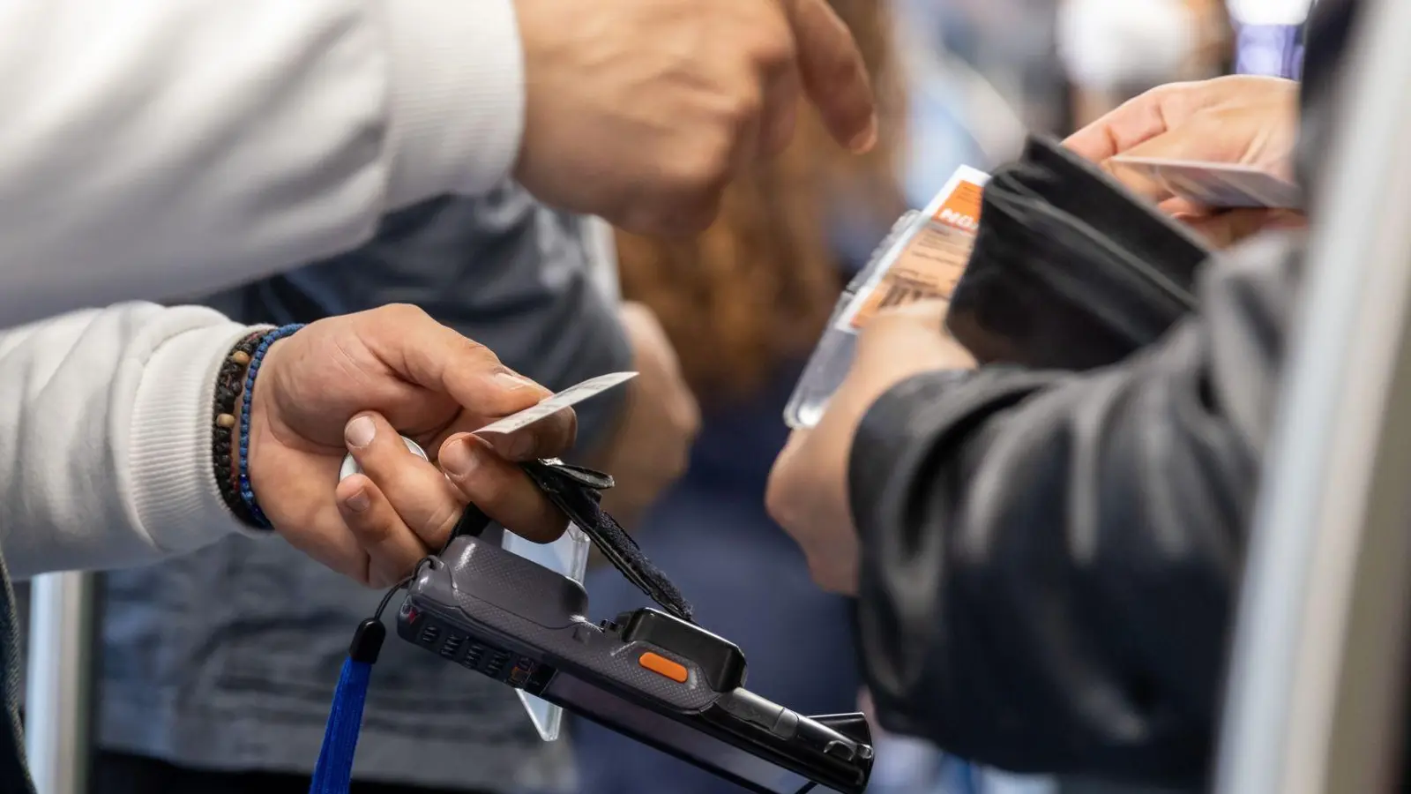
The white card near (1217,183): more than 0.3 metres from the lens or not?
Yes.

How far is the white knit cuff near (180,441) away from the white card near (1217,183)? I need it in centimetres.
39.6

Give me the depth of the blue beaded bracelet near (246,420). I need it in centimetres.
81.6

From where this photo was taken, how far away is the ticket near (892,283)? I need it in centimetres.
73.7

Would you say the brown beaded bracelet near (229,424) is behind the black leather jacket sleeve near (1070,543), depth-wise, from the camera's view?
Yes.

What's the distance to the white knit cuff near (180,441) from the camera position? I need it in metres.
0.820

